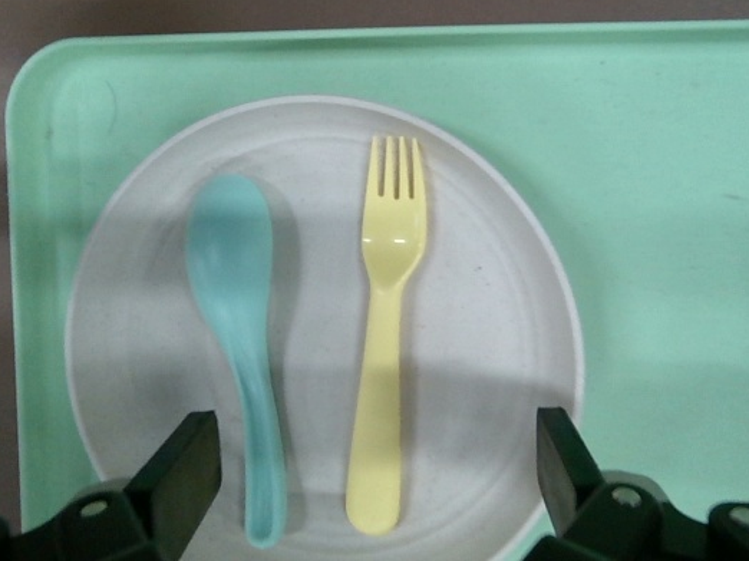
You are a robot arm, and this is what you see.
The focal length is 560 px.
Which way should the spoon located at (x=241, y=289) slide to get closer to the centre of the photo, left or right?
right

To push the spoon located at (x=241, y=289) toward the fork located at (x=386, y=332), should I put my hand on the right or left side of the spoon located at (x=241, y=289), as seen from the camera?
left

